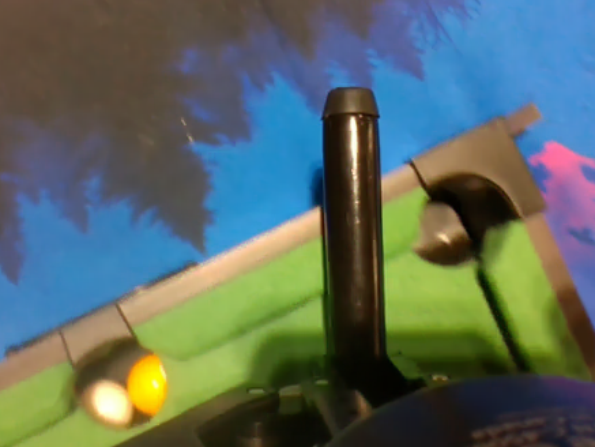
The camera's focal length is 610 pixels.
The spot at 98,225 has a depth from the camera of 29.1 centimetres.
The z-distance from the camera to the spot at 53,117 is 29.0 centimetres.
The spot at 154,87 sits 29.5 centimetres from the camera.
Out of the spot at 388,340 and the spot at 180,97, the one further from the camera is the spot at 180,97.
